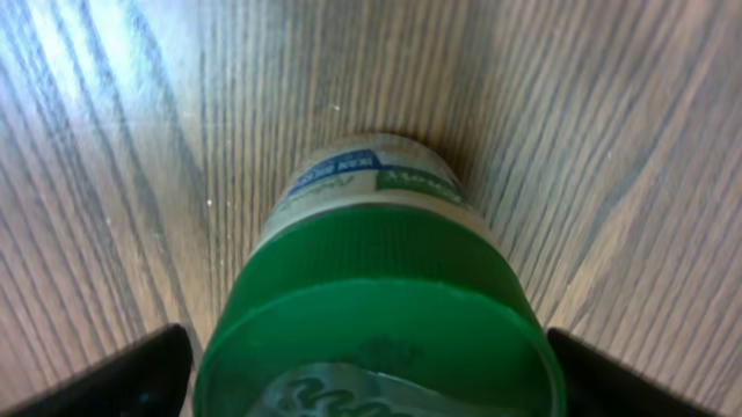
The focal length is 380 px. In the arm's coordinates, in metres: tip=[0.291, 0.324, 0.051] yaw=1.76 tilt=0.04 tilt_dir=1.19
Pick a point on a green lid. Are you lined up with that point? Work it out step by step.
Green lid: pixel (377, 290)
Going straight down, the gripper lands at: (363, 232)
Gap right in the picture ≈ 0.001 m
Gap up in the picture ≈ 0.036 m (measured in the arm's xy plane; from this camera angle, the point appears below the landing spot)
Picture right, in the arm's axes = (cos(yaw), sin(yaw)) = (cos(1.76), sin(1.76)) = (-0.188, 0.982)
Picture up, in the arm's axes = (-sin(yaw), cos(yaw)) = (-0.982, -0.188)
Move = gap right × picture right + gap up × picture up = 0.001 × (-0.188, 0.982) + 0.036 × (-0.982, -0.188) = (-0.036, -0.006) m
Goal = tip + move = (0.291, 0.324) + (-0.036, -0.006) = (0.255, 0.318) m
Distance to move = √((-0.036)² + (-0.006)²) = 0.036 m
Lined up (within 0.02 m)? 0.036 ≥ 0.02, so no
